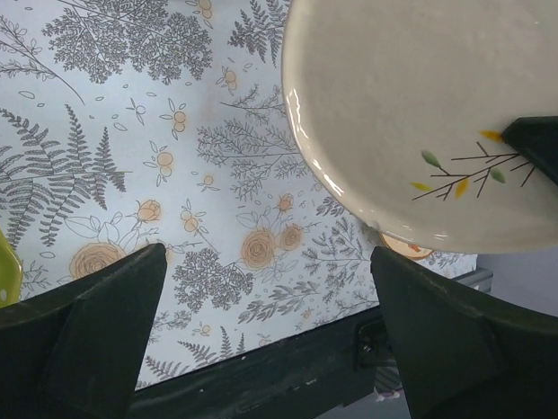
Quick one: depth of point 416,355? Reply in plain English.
Approximately 4.2 inches.

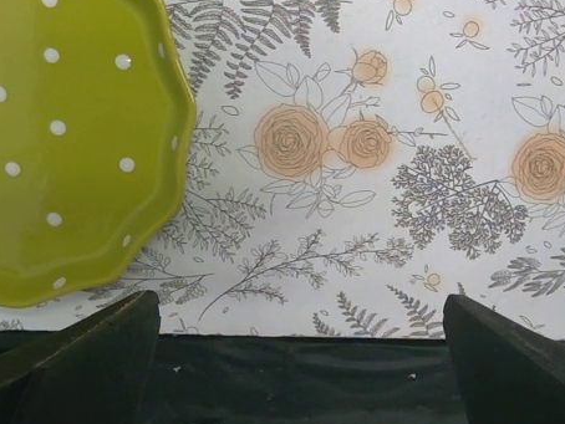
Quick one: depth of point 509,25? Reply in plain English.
Approximately 10.3 inches.

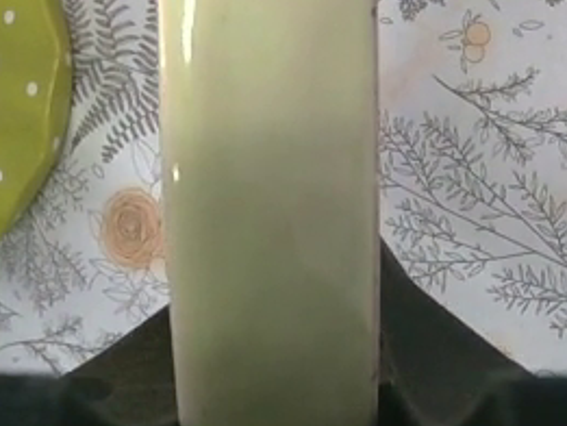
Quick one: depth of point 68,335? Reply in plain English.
Approximately 17.6 inches.

